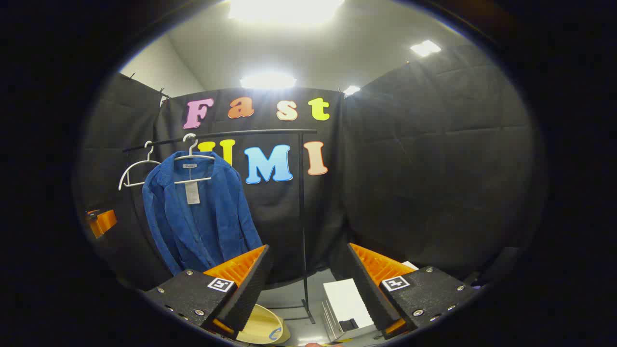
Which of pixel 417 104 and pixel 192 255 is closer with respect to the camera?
pixel 192 255

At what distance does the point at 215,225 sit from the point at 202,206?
0.339 ft

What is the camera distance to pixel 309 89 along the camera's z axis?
1.27 meters

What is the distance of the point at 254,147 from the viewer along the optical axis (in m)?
1.10

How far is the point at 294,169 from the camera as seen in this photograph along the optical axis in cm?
116.8

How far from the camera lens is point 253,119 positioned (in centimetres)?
112.2

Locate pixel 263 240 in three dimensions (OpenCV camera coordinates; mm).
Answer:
(-340, 535, 1024)

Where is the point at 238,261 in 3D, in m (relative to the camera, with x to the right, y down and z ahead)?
(-0.060, 0.080, 0.101)

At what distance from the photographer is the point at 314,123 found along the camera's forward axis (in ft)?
4.14

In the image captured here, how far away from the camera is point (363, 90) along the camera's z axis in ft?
3.35

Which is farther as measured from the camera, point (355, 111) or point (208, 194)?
point (355, 111)

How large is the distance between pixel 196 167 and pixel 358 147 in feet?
3.42

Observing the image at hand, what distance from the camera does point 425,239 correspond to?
0.57 m

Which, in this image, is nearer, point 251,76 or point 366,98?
point 366,98

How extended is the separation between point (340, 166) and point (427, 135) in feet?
2.57

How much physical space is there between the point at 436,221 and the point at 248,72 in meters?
3.34

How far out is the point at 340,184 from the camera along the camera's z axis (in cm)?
127.7

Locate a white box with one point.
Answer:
(344, 306)
